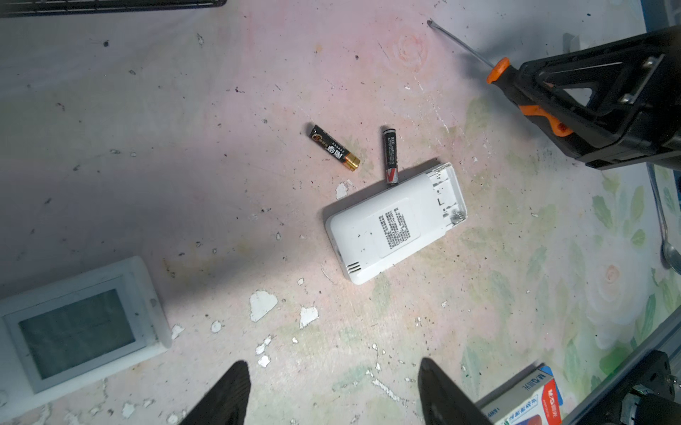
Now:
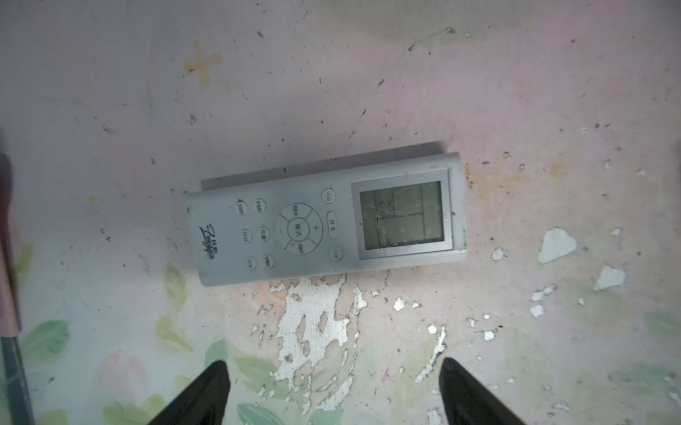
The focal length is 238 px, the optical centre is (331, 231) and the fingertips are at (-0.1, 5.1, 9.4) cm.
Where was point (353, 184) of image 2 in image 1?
[6, 317]
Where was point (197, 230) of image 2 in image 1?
out of view
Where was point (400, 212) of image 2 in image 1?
[76, 329]
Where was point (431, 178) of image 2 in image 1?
[104, 288]
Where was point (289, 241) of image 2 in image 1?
out of view
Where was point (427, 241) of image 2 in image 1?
[117, 347]
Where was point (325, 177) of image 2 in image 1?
out of view
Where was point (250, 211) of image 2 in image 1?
out of view
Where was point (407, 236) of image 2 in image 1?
[92, 349]
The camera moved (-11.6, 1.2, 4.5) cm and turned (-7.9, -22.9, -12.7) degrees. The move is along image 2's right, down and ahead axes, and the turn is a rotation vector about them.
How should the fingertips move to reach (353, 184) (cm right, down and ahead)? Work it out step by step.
In image 1: (6, 317)
Lens distortion: small
Without the rotation = (6, 317) rotated by (7.9, 22.9, 12.7) degrees = (187, 220)
Shift in x = 187 - 353 = -166 px
Pixels from centre = 187 - 331 = -144 px
Depth = (focal length × move right - pixels from centre × move ahead) / shift = (238 × (-11.6) - (-144) × 4.5) / (-166) = (-2760.8 - (-648)) / (-166) = -2112.8 / (-166) = 12.7 cm
Right of the camera ≈ 1.2 cm
Down from the camera ≈ -2.3 cm
Offset = (right, down, depth) - fingertips = (1.2, -2.3, 12.7) - (-0.1, 5.1, 9.4) = (1.3, -7.4, 3.3) cm
Is that point where the fingertips would close? no
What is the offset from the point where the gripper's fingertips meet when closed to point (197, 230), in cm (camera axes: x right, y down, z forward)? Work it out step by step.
In image 1: out of view, so can't triangulate
Depth by eye ≈ 13.9 cm
Right of the camera = (x - centre x) × depth / focal length = (197 - 331) × 13.9 / 238 = -7.8 cm
Down from the camera = (y - centre y) × depth / focal length = (230 - 231) × 13.9 / 238 = -0.1 cm
Offset = (right, down, depth) - fingertips = (-7.8, -0.1, 13.9) - (-0.1, 5.1, 9.4) = (-7.7, -5.2, 4.5) cm
Is that point where the fingertips would close? no
